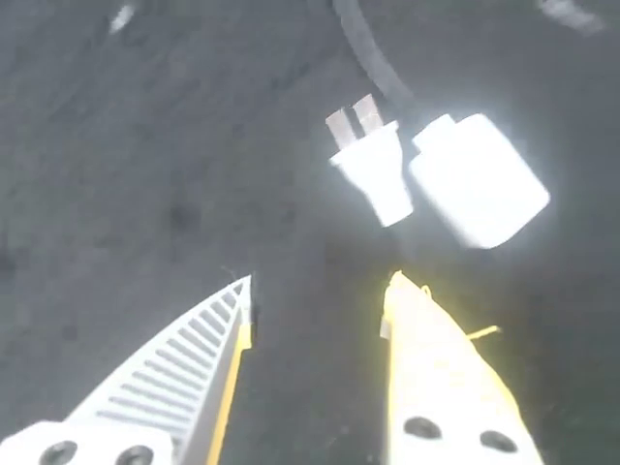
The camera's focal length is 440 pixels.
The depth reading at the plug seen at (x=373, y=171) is 18.6 cm.
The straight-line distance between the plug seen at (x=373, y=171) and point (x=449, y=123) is 3.8 cm.
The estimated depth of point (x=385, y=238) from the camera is 19.0 cm.
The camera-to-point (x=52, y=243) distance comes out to 18.1 cm.
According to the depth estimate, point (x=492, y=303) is 19.6 cm from the camera.
